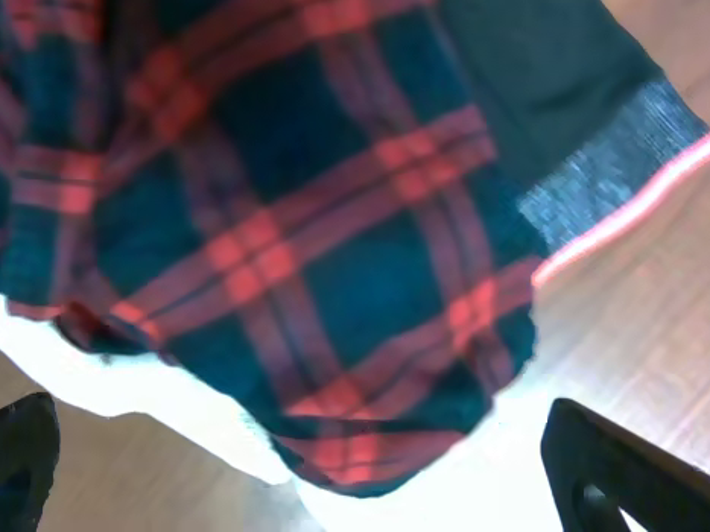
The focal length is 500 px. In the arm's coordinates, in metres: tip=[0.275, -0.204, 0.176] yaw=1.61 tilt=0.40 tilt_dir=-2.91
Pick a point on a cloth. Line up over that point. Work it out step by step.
Cloth: pixel (190, 161)
Going straight down, the gripper lands at: (320, 334)
Offset right in the picture ≈ -0.053 m
Offset up in the picture ≈ 0.068 m
Picture right, in the arm's axes = (cos(yaw), sin(yaw)) = (cos(1.61), sin(1.61)) = (-0.039, 0.999)
Picture up, in the arm's axes = (-sin(yaw), cos(yaw)) = (-0.999, -0.039)
Move = offset right × picture right + offset up × picture up = -0.053 × (-0.039, 0.999) + 0.068 × (-0.999, -0.039) = (-0.066, -0.056) m
Target = tip + move = (0.275, -0.204) + (-0.066, -0.056) = (0.209, -0.260) m
Length of the move = √((-0.066)² + (-0.056)²) = 0.087 m
Lined up before the move (within 0.02 m)? 0.087 ≥ 0.02, so no
